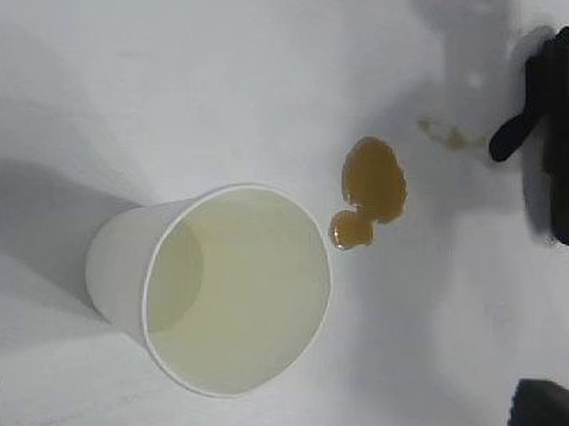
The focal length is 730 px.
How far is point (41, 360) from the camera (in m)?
0.276
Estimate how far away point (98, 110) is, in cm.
28.3
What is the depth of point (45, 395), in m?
0.277
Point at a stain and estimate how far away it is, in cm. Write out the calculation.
Position in the image: (374, 188)
Endpoints: (360, 244), (384, 143)
Span in the image = sqrt((384 - 360)^2 + (244 - 143)^2) = 104 px
Physical span: about 5.3 cm
Depth = focal length * physical span / span in the image = 730 * 5.3 / 104 = 37.2 cm
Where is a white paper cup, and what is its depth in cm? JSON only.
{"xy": [215, 280], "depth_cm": 31.5}
